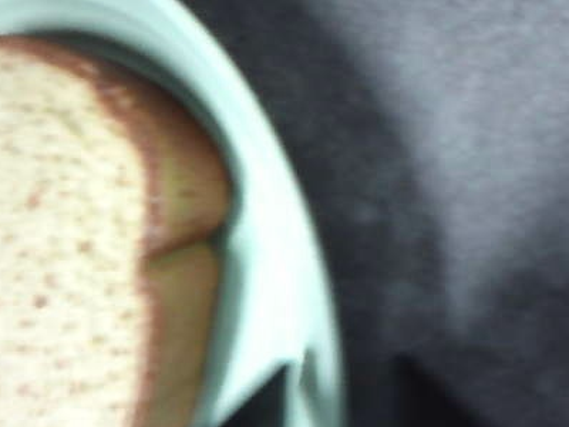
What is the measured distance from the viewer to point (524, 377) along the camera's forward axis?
0.111 metres

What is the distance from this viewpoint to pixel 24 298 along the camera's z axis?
0.486 ft

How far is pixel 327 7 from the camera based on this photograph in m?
0.136

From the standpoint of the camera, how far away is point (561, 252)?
0.360 ft

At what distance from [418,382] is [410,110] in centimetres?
5.3

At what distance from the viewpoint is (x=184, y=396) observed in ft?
0.464

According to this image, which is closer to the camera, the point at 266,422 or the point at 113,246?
the point at 266,422

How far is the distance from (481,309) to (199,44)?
0.072 meters

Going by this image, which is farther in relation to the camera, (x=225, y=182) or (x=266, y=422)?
(x=225, y=182)

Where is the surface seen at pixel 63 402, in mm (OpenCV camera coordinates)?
(-47, 40, 142)

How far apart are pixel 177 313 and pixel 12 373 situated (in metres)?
0.043

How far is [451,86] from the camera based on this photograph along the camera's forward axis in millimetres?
122

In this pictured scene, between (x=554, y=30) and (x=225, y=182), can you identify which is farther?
(x=225, y=182)

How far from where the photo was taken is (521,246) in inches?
4.46

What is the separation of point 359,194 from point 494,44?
0.039 m

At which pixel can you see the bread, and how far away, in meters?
(4, 296), 0.151 meters

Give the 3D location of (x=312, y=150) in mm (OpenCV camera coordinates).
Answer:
(6, -13, 135)

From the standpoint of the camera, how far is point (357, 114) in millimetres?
131
